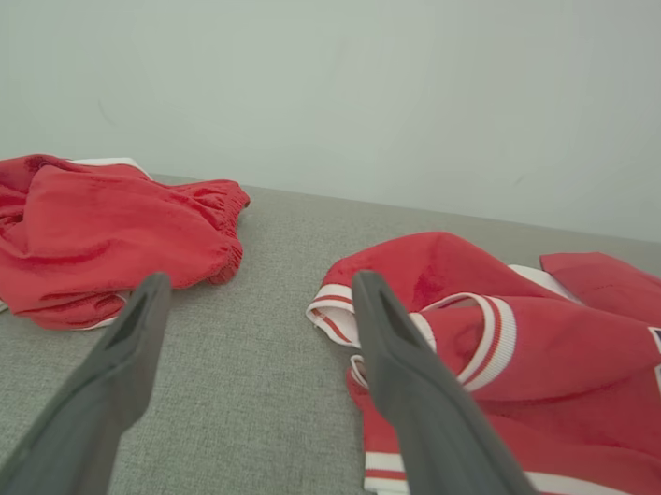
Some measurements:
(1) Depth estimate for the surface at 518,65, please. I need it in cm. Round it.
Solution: Its depth is about 61 centimeters.
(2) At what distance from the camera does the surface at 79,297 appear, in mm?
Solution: It's 235 millimeters away.
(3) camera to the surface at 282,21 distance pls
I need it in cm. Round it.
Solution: I'd estimate 58 centimeters.
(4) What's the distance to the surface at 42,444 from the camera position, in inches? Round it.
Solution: Looks like 2 inches.
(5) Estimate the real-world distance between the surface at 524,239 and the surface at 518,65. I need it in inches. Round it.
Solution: It comes to 10 inches.
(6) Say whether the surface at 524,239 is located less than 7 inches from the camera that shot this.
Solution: no
